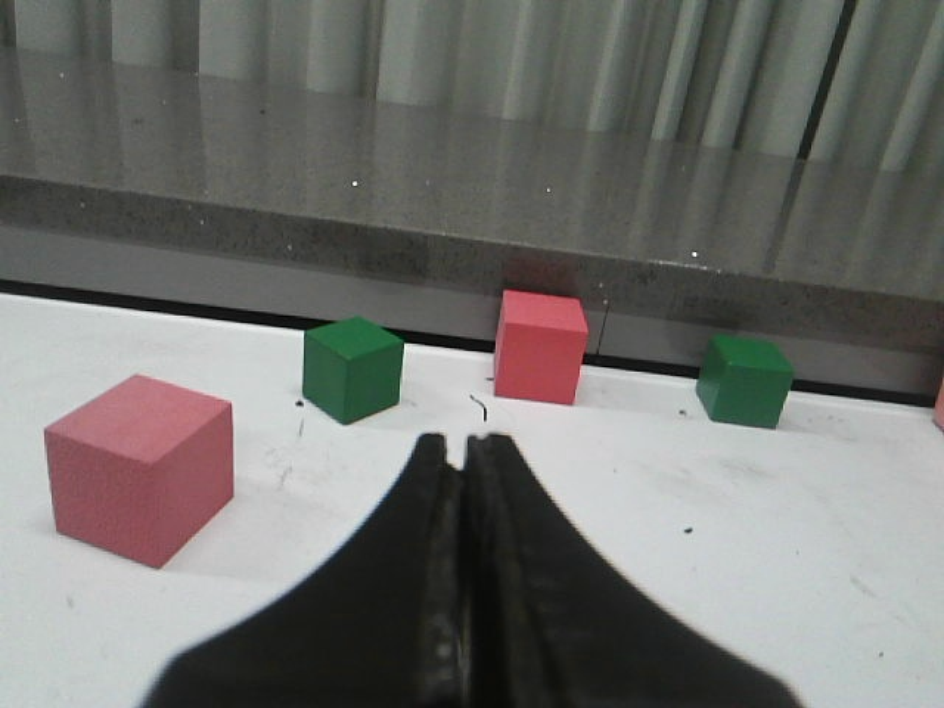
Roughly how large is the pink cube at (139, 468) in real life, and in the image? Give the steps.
Real span: about 9.2 cm
Endpoints: (47, 439), (231, 497)
Apparent span = sqrt((231 - 47)^2 + (497 - 439)^2) = 193 px
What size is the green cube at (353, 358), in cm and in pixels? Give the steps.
Real span: about 7.2 cm
Endpoints: (350, 422), (355, 318)
Apparent span = sqrt((355 - 350)^2 + (422 - 318)^2) = 104 px
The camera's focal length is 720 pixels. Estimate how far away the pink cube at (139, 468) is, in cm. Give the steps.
Distance from the camera = focal length * real span / apparent span = 720 * 9.2 / 193 = 34.3 cm
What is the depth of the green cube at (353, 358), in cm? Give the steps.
Distance from the camera = focal length * real span / apparent span = 720 * 7.2 / 104 = 49.8 cm
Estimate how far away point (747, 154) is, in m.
1.108
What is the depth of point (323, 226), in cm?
55.3
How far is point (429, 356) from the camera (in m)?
0.572
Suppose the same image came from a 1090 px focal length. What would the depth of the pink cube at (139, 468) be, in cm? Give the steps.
Distance from the camera = focal length * real span / apparent span = 1090 * 9.2 / 193 = 52.0 cm
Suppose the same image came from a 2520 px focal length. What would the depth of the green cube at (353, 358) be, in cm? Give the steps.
Distance from the camera = focal length * real span / apparent span = 2520 * 7.2 / 104 = 174.5 cm
